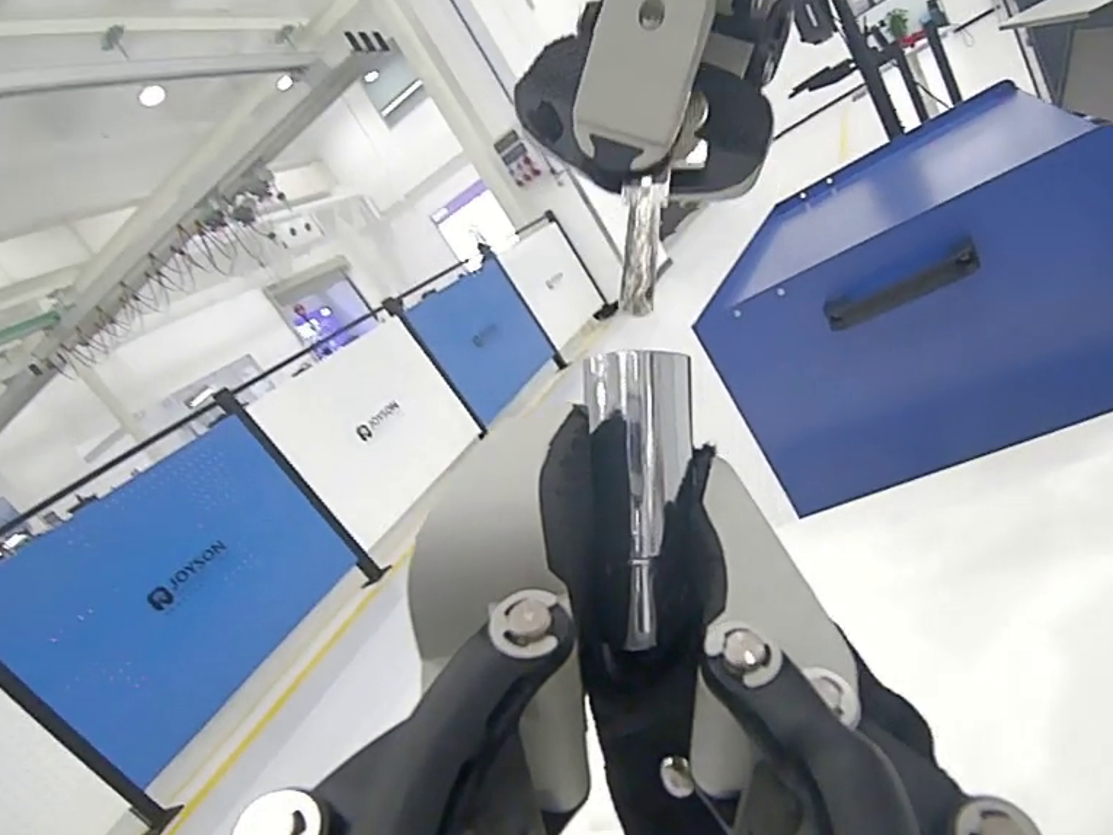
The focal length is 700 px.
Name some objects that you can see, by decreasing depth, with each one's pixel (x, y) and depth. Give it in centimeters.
white barrier panel: [543, 266]; 600.5 cm
blue barrier panel: [479, 329]; 499.3 cm
white barrier panel: [371, 425]; 393.2 cm

